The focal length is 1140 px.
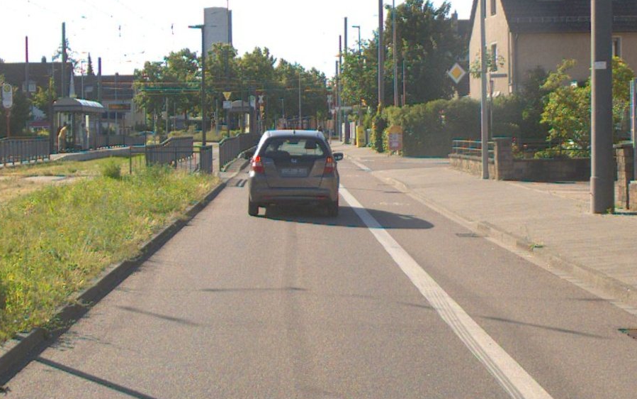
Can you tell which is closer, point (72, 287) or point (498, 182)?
point (72, 287)

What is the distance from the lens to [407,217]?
20.7m

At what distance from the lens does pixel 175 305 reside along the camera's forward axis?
33.6 ft

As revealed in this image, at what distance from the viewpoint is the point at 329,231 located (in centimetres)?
1779

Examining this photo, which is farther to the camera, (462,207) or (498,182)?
(498,182)

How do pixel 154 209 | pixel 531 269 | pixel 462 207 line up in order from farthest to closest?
1. pixel 462 207
2. pixel 154 209
3. pixel 531 269

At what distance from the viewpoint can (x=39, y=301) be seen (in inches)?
365

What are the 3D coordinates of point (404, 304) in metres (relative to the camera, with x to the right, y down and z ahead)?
(0.78, 0.90, 10.43)

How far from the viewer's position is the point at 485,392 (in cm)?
701

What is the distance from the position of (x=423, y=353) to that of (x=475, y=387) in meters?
1.06

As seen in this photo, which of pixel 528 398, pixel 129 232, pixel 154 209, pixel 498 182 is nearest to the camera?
pixel 528 398

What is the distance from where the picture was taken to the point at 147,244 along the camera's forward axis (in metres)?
14.5

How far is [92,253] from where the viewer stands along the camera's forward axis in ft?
41.3

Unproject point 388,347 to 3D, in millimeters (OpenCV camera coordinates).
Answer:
(508, 1020, 8374)

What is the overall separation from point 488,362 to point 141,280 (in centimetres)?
494

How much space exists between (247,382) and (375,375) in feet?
2.76

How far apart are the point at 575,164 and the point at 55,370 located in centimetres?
2551

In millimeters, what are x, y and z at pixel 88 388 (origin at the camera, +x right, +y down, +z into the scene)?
(-1379, 1076, 6920)

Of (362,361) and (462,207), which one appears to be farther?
(462,207)

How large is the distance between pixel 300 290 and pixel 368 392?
14.8 ft

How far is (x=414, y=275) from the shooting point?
496 inches

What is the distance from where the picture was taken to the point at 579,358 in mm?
8053

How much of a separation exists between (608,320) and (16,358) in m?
4.93
